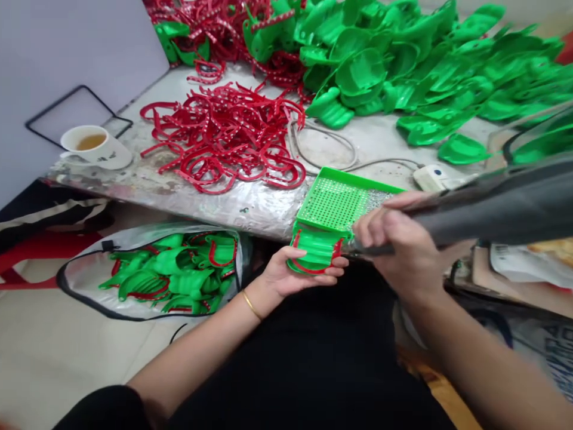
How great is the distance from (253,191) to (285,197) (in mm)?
64

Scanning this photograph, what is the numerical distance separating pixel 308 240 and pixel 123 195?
364 millimetres

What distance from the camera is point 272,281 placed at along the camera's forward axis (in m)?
0.293

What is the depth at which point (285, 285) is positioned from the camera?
0.291 m

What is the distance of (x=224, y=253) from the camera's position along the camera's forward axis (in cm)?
45.3

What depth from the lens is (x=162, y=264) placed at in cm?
42.2

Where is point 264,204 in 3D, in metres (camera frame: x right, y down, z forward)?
(-0.043, -0.026, 0.359)

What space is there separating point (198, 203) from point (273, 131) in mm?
238

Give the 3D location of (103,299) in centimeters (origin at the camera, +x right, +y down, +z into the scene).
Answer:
(-39.9, 24.5, 36.5)

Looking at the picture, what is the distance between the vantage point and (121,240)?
412 millimetres

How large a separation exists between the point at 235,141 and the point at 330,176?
8.39 inches

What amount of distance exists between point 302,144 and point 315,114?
9.8 centimetres

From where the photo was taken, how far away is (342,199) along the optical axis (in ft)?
1.256

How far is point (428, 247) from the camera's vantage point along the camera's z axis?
14.3cm

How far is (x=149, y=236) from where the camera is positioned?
42.5cm

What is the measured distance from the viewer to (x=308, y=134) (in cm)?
44.1

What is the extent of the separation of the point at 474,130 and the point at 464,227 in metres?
0.622

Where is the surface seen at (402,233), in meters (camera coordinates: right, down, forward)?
(0.081, 0.017, 0.145)
